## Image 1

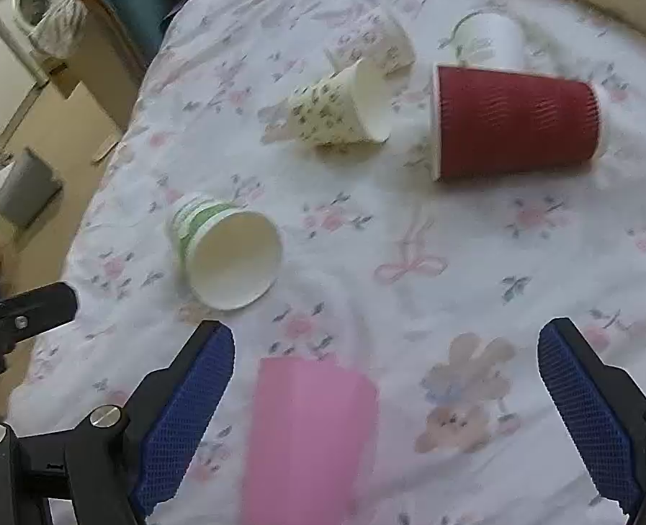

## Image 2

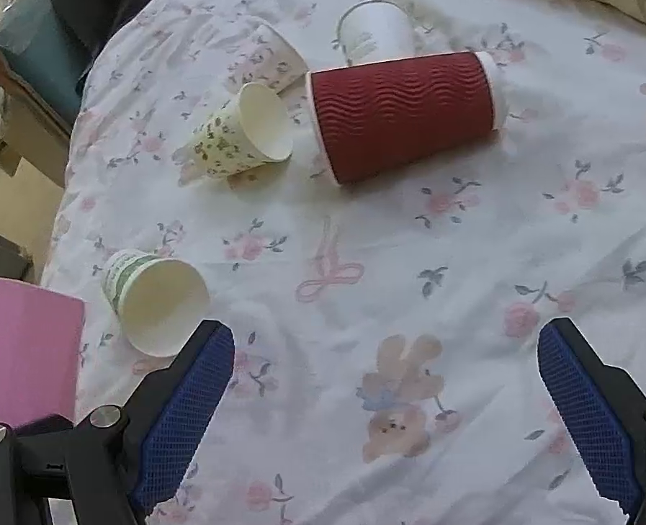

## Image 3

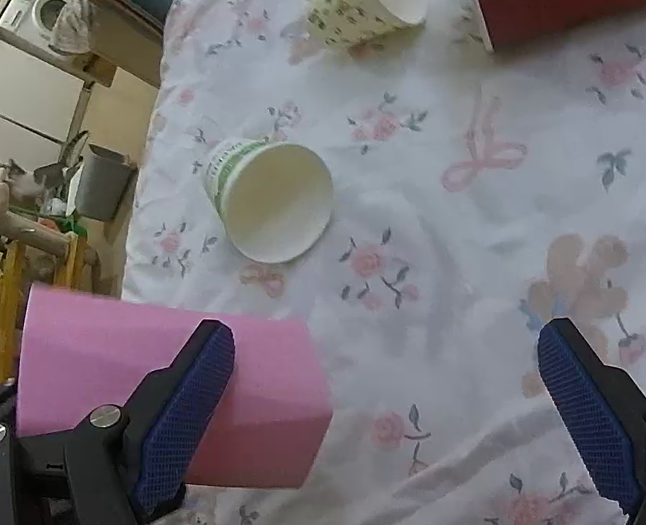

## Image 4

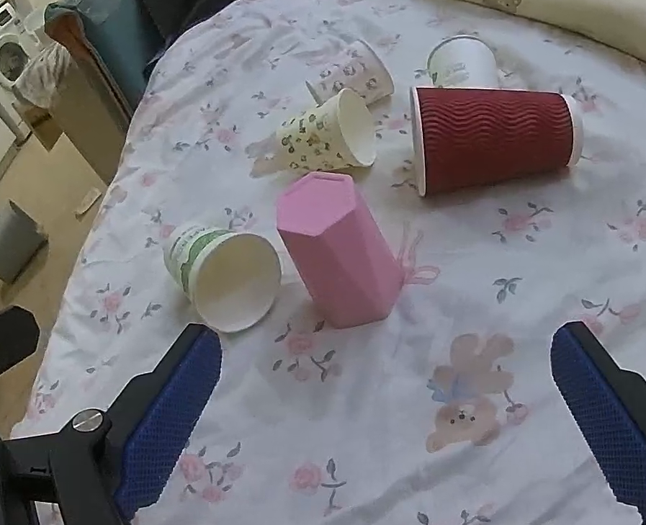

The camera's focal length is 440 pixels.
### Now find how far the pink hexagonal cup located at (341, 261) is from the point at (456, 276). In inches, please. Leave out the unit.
3.6

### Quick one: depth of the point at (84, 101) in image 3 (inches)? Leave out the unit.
92.9

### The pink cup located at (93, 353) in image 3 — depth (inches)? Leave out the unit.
4.5

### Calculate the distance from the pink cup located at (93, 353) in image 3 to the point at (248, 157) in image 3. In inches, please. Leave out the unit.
5.9

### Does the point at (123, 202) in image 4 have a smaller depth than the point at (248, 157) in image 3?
no

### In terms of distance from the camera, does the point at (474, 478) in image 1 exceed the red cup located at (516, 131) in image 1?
no

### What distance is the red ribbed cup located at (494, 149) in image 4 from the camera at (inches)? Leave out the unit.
11.3

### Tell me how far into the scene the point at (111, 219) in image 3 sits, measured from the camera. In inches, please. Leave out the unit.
62.5

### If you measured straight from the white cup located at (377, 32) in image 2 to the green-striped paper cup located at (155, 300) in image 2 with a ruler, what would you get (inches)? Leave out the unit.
10.5

